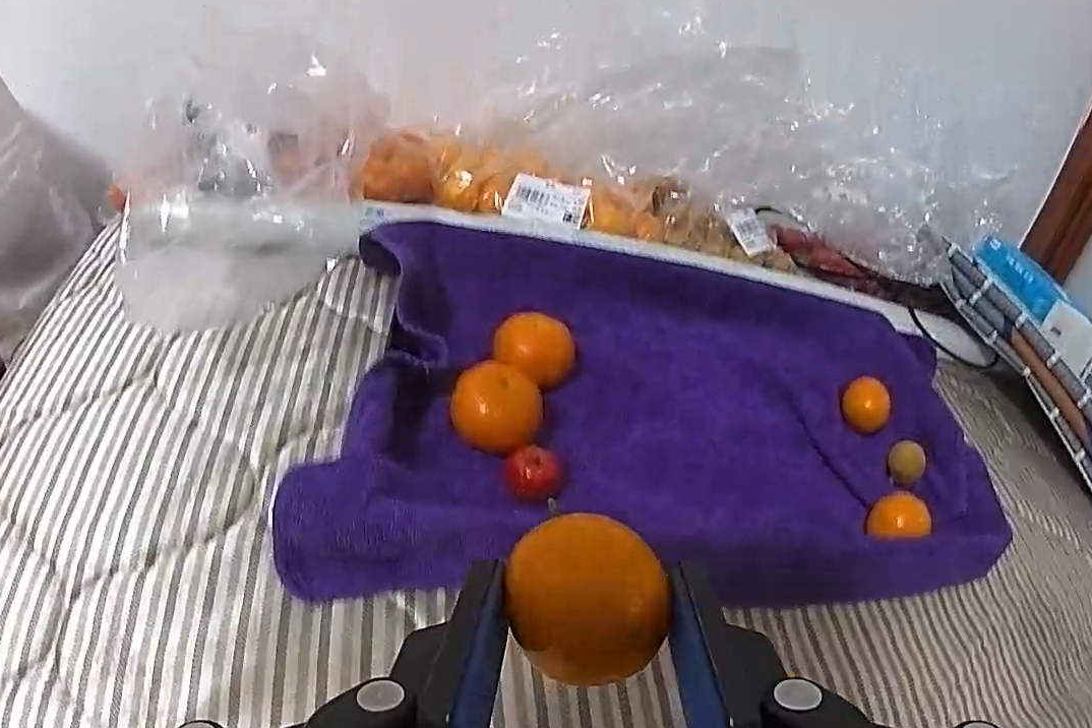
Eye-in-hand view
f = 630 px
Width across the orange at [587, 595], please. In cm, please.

About 2.9 cm.

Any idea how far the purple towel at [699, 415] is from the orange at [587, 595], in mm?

About 240 mm.

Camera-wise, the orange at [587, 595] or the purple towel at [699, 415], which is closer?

The orange.

